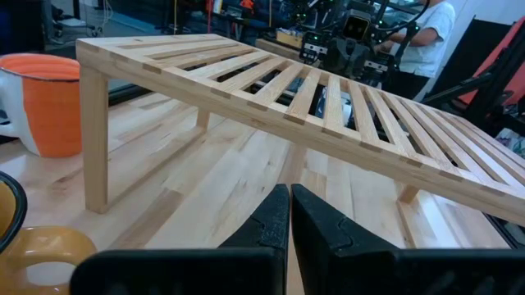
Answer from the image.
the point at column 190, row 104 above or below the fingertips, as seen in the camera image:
above
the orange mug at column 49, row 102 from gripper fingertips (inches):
12.3
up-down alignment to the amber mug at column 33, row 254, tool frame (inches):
2.6 down
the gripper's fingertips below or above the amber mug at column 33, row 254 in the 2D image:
above
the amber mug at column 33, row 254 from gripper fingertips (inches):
7.0
